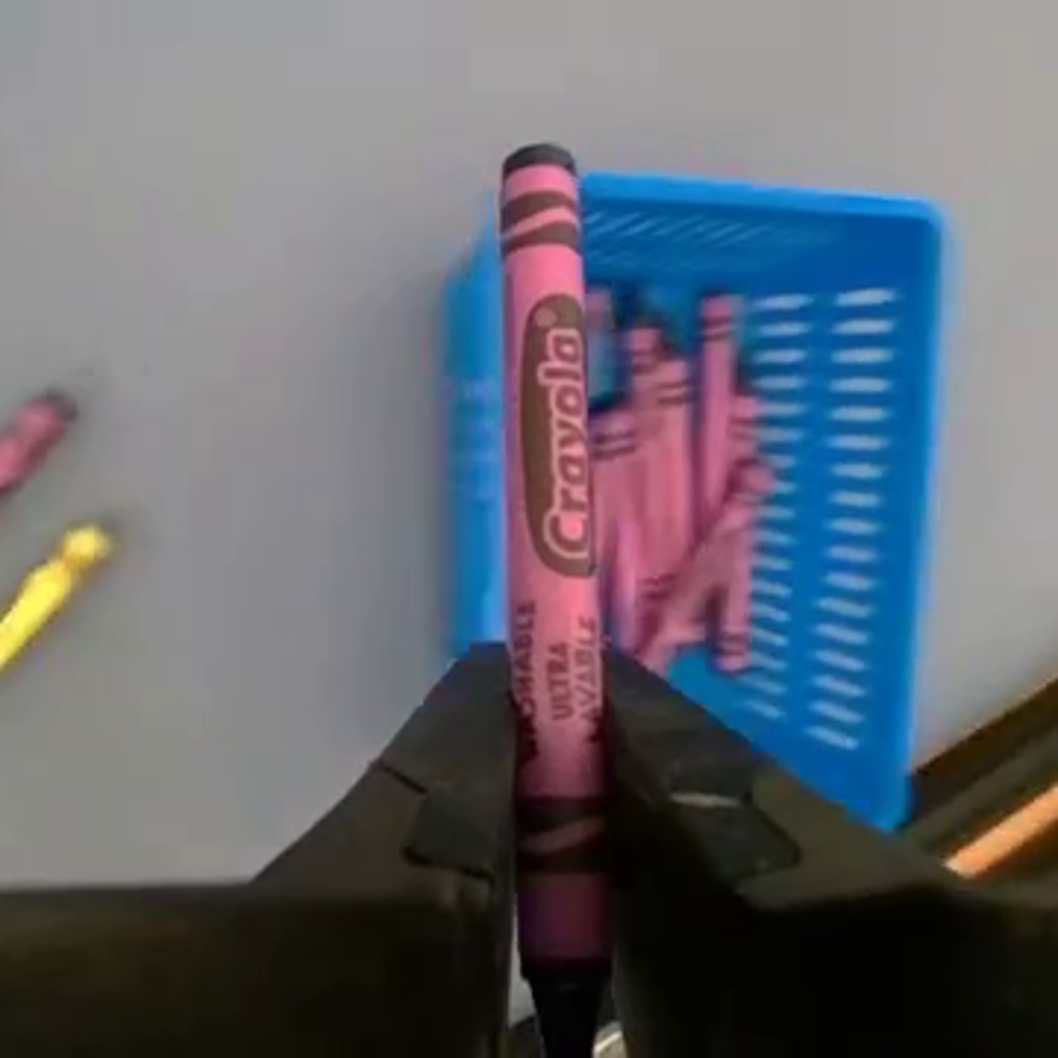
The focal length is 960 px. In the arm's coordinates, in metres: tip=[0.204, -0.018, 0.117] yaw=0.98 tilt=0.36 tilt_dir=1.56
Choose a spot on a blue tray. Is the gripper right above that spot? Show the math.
Blue tray: at (794, 442)
Spot straight below the gripper: (348, 520)
Offset right in the image ≈ 0.117 m
Offset up in the image ≈ 0.018 m
Image right, in the arm's axes = (cos(yaw), sin(yaw)) = (cos(0.98), sin(0.98)) = (0.557, 0.830)
Image up, in the arm's axes = (-sin(yaw), cos(yaw)) = (-0.830, 0.557)
Move = offset right × image right + offset up × image up = 0.117 × (0.557, 0.830) + 0.018 × (-0.830, 0.557) = (0.050, 0.107) m
Target = tip + move = (0.204, -0.018) + (0.050, 0.107) = (0.254, 0.089) m
Distance to move = √(0.050² + 0.107²) = 0.118 m
Lined up (within 0.02 m)? 0.118 ≥ 0.02, so no
